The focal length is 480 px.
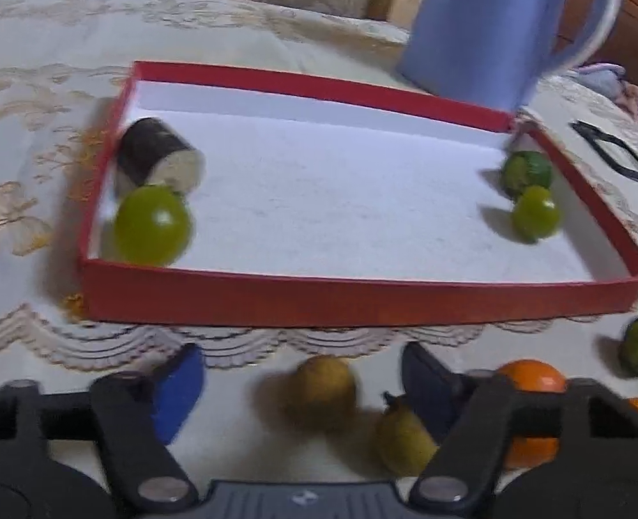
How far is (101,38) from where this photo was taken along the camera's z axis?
375mm

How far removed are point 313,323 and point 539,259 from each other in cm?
16.8

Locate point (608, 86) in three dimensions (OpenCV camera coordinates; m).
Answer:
(0.841, -0.485, 1.124)

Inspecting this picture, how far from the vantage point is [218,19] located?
48.3 cm

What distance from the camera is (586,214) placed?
30.6cm

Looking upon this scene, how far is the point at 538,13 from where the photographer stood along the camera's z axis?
1.275 ft

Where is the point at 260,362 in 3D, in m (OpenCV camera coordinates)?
(-0.022, 0.040, 0.181)

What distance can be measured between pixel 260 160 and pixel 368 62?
0.270 meters

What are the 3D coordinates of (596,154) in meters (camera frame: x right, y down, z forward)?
(0.326, -0.119, 0.481)

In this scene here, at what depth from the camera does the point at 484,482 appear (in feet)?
0.211

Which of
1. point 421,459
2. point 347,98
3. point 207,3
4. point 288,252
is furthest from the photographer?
point 207,3

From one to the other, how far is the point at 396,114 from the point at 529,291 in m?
0.188

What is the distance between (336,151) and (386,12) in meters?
0.802

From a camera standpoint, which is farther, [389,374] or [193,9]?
[193,9]

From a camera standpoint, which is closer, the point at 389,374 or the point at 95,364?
the point at 95,364

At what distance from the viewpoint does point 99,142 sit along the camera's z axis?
0.834 ft

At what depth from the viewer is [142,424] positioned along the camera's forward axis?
0.258 feet

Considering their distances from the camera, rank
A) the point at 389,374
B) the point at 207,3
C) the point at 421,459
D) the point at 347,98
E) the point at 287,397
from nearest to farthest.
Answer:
the point at 421,459, the point at 287,397, the point at 389,374, the point at 347,98, the point at 207,3

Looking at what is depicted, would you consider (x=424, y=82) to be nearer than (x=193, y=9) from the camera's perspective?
Yes

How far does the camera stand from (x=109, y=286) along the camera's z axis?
158 mm

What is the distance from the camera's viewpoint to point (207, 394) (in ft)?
0.539

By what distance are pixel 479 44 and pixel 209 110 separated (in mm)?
276

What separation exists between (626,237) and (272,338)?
24.6cm
